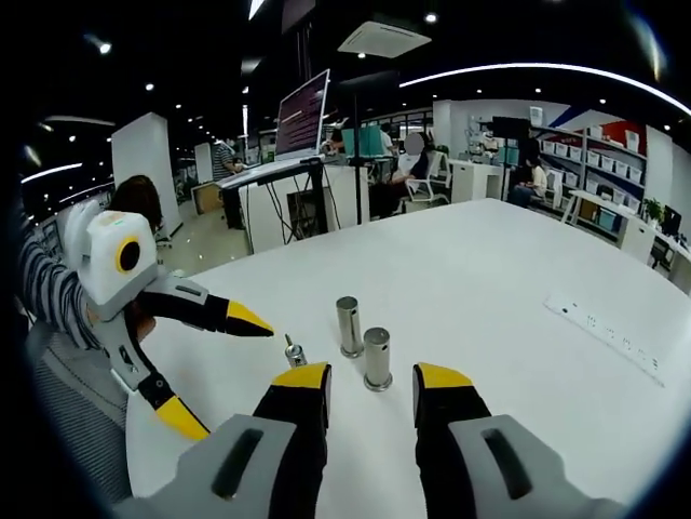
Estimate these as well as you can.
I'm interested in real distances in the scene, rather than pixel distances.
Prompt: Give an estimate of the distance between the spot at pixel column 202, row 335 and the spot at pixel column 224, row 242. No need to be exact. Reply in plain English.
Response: Measured point to point, the spot at pixel column 202, row 335 and the spot at pixel column 224, row 242 are 290 centimetres apart.

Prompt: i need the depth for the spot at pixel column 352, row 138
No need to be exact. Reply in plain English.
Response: The scene depth at the spot at pixel column 352, row 138 is 158 centimetres.

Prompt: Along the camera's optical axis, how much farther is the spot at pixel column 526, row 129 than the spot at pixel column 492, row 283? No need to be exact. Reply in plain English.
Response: The front-to-back separation from the spot at pixel column 492, row 283 back to the spot at pixel column 526, row 129 is 198 centimetres.

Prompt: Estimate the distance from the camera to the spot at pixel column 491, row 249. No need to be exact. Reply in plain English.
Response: Along the camera's viewing axis, the spot at pixel column 491, row 249 is 42 centimetres out.

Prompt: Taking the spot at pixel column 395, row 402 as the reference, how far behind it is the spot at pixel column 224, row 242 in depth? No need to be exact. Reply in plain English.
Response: The difference in camera distance, the spot at pixel column 224, row 242 minus the spot at pixel column 395, row 402, is 247 centimetres.

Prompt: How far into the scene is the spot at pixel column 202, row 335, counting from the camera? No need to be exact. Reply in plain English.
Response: The scene depth at the spot at pixel column 202, row 335 is 24 centimetres.

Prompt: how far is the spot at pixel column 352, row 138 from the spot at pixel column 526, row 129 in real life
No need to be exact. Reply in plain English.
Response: The distance separating the spot at pixel column 526, row 129 and the spot at pixel column 352, row 138 is roughly 289 centimetres.

